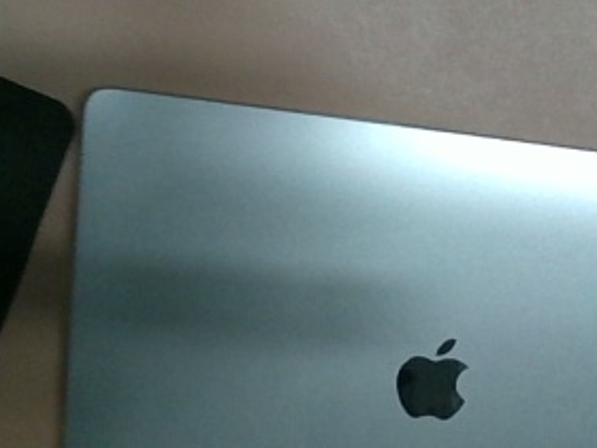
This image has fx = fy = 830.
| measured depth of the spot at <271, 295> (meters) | 0.35 |
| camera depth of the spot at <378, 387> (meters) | 0.36 |
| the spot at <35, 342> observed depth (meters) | 0.37 |
